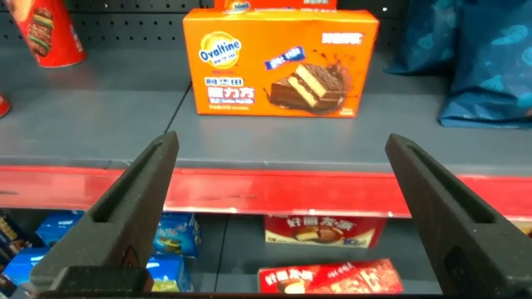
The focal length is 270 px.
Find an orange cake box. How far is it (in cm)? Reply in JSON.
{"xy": [279, 61], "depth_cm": 28.0}
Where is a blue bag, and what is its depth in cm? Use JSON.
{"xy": [488, 103], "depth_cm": 28.1}
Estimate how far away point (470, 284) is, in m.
0.072
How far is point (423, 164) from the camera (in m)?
0.105
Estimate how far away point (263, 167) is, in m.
0.248
